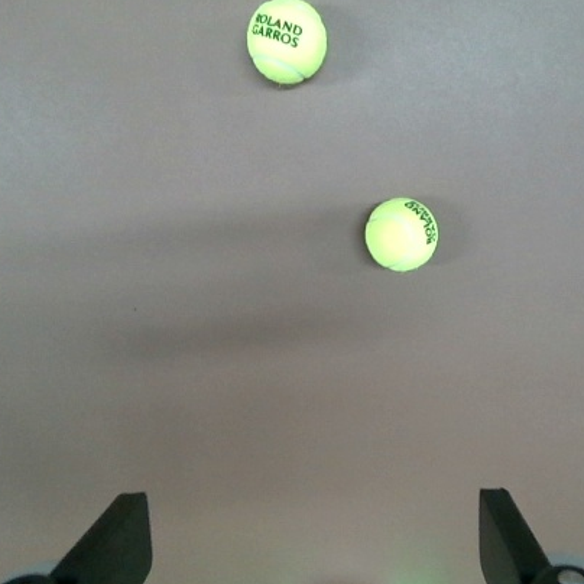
For the fingertips to be even with the ball near (x=285, y=39), the arm must advance 317 millimeters.
To aim directly at the ball near (x=285, y=39), the end effector must shift, in its own camera frame, up.
